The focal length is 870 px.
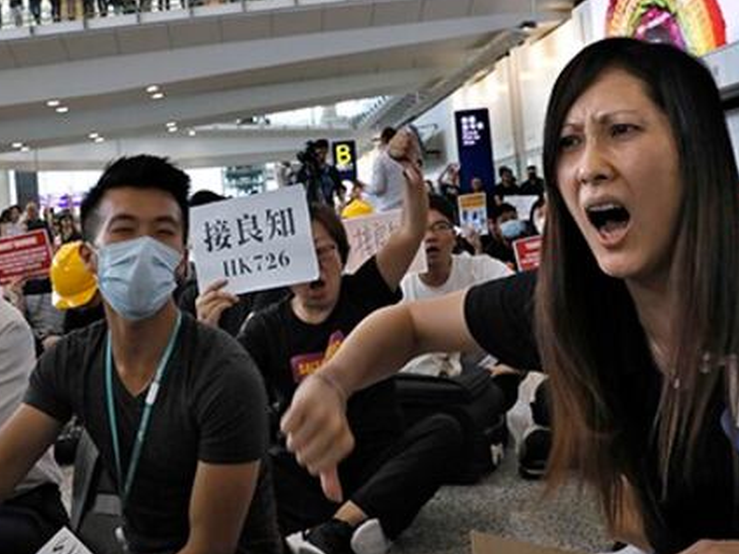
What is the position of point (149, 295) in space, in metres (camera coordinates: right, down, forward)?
(-0.55, 0.05, 2.12)

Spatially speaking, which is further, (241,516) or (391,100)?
(391,100)

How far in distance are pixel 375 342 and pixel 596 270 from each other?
0.38m

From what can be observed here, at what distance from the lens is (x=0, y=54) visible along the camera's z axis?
18079 millimetres

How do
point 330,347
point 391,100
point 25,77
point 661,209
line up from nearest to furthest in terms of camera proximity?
point 661,209, point 330,347, point 25,77, point 391,100

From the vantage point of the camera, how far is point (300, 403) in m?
1.25

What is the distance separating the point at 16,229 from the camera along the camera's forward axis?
33.0 feet

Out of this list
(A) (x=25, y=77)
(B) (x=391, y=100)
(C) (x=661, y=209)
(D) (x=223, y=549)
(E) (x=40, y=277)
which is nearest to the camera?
(C) (x=661, y=209)

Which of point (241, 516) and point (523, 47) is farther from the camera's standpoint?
point (523, 47)

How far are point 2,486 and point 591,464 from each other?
4.88 ft

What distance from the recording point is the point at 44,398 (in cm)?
221

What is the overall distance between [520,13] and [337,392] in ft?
61.9

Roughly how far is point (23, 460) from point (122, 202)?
2.34 ft

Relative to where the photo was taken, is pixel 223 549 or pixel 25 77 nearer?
pixel 223 549

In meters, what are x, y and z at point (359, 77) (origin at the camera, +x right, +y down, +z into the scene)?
(-0.27, -5.17, 22.64)

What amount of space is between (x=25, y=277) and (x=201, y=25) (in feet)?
44.0

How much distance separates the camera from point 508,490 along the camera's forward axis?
374 cm

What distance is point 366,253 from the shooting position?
15.3 ft

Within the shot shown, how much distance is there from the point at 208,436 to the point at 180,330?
0.32 m

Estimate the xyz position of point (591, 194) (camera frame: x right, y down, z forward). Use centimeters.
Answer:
(32, -12, 129)

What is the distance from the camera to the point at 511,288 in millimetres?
1561

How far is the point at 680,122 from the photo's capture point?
1.27 meters

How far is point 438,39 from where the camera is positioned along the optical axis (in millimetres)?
19258
